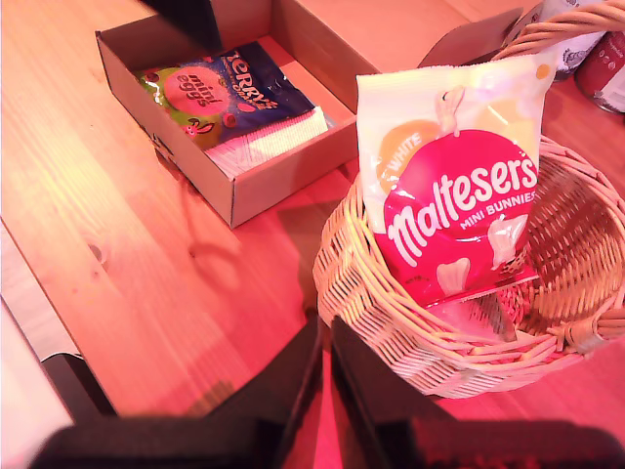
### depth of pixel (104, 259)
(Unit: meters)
Roughly 0.353 meters from the viewpoint.

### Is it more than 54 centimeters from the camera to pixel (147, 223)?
no

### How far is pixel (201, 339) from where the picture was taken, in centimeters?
Roughly 33.6 centimeters.

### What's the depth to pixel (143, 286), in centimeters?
Around 34.8 centimeters.

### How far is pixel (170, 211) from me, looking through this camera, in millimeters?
Roughly 386 millimeters.

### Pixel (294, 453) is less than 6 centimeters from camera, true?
no

